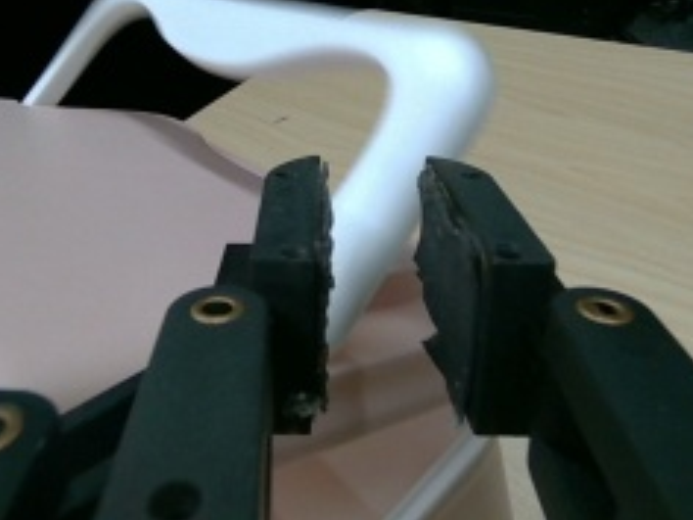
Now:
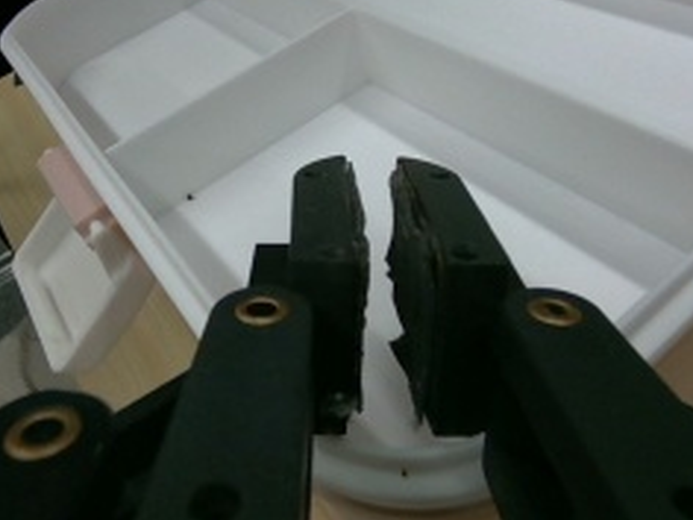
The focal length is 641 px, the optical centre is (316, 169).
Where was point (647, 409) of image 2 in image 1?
on the gripper
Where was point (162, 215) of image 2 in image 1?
out of view
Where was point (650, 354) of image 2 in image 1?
on the gripper
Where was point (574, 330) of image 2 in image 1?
on the gripper
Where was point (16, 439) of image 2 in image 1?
on the gripper
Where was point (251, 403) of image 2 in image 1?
on the gripper
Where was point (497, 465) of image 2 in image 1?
on the gripper
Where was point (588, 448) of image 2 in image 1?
on the gripper
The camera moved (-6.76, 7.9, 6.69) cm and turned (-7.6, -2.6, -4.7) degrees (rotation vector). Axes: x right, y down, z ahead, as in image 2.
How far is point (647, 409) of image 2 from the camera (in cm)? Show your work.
Same point in image 1: it moves with the camera, so can't triangulate
Depth by eye ≈ 5.3 cm
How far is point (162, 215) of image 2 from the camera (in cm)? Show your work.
Same point in image 1: out of view, so can't triangulate
Depth by eye ≈ 16.1 cm
